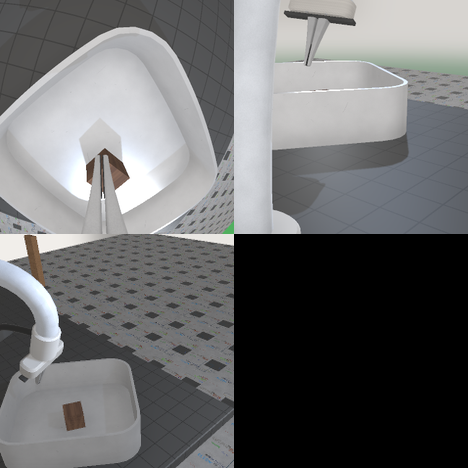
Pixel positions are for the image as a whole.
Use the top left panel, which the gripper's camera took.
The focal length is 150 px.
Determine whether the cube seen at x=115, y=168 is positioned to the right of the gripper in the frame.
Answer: yes
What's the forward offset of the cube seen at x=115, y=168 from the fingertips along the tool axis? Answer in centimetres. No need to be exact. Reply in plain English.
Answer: The fingertips would draw level with the cube seen at x=115, y=168 after a forward move of 3 cm.
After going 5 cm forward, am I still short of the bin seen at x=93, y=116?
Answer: yes
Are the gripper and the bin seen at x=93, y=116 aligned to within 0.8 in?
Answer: no
